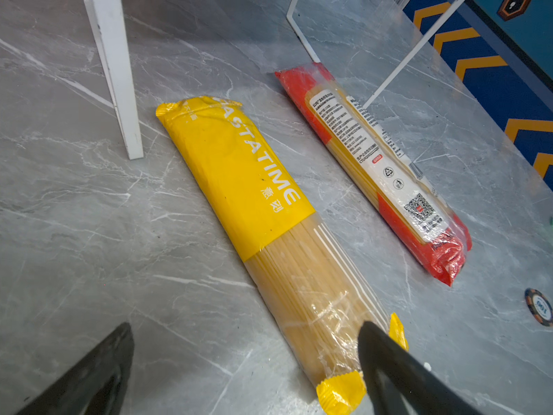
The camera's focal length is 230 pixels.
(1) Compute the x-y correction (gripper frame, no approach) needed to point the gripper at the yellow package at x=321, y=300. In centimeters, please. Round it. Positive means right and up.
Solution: [+5, -5]
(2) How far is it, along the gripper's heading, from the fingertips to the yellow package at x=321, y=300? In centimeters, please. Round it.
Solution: 6
